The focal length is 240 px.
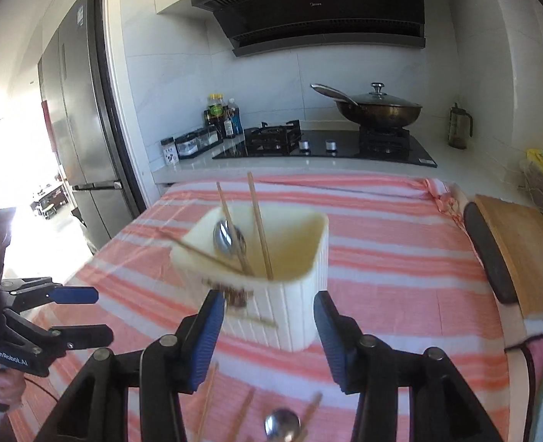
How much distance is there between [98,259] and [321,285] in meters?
0.537

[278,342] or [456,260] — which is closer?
[278,342]

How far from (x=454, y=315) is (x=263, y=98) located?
1.185 m

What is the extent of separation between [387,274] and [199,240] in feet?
0.913

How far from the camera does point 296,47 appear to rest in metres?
0.898

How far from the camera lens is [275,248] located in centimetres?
31.9

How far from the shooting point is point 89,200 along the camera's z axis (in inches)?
44.44

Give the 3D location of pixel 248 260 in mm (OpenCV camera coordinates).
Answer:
(-31, 52, 312)

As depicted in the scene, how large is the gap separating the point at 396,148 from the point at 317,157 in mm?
279

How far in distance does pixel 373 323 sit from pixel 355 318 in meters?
0.026

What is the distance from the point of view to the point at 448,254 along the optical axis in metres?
0.331

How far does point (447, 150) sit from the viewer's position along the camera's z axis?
0.687 meters

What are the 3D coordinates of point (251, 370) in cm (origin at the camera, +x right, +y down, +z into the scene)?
(-2.3, 17.3, 23.4)

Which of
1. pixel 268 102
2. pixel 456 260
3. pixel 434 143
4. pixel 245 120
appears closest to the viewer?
pixel 456 260

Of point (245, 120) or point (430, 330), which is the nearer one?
point (430, 330)

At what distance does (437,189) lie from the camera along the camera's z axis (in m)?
0.459

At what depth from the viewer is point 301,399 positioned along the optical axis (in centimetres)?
19.6

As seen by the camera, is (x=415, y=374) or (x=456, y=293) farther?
(x=456, y=293)

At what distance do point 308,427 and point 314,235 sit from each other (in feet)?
0.716

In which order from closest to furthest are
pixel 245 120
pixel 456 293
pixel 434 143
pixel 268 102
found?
1. pixel 456 293
2. pixel 434 143
3. pixel 268 102
4. pixel 245 120

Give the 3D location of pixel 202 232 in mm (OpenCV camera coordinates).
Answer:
(-87, 14, 291)

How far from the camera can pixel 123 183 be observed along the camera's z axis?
837 millimetres

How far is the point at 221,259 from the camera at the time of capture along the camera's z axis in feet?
0.925
